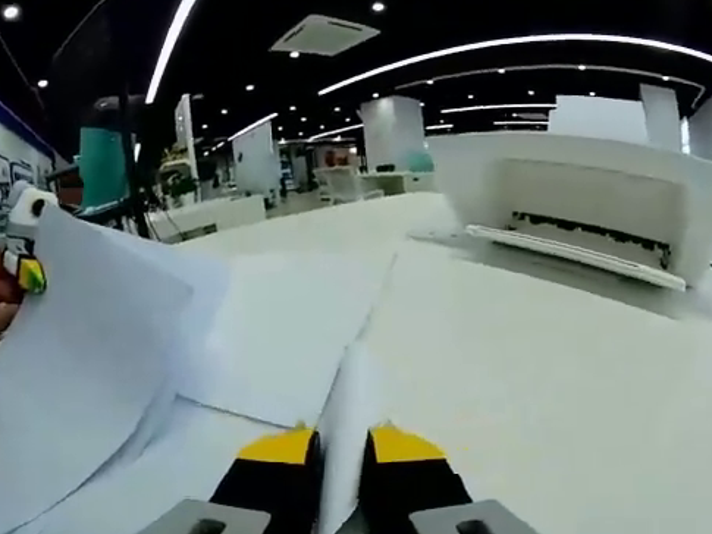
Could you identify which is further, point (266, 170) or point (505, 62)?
point (505, 62)

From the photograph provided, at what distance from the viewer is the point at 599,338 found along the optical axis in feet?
0.528

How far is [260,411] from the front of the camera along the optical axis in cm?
13.7

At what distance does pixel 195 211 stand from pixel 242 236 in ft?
5.213

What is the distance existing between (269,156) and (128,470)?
8.664 feet

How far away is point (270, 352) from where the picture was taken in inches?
7.47

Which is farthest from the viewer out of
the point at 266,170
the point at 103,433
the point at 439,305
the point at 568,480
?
the point at 266,170

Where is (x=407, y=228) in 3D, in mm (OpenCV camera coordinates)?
(88, -67, 522)

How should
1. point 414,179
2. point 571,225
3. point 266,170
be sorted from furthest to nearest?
point 414,179
point 266,170
point 571,225

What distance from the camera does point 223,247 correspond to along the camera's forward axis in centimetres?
52.4

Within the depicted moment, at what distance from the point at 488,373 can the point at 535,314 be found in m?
0.085

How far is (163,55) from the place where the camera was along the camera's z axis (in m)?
2.290

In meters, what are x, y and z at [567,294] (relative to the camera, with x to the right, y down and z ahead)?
(0.190, 0.020, 0.230)

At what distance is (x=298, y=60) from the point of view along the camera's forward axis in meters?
3.829

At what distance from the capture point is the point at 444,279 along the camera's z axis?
0.943 feet

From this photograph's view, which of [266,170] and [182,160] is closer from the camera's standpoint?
[266,170]

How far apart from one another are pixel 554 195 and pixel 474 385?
314mm

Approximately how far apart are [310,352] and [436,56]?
15.725 feet

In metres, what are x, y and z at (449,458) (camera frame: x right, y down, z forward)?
(0.039, 0.076, 0.103)

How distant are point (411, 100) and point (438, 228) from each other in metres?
5.621

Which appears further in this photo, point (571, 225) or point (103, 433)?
point (571, 225)

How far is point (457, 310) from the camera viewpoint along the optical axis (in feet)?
0.738

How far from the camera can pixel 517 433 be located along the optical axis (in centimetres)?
10.8
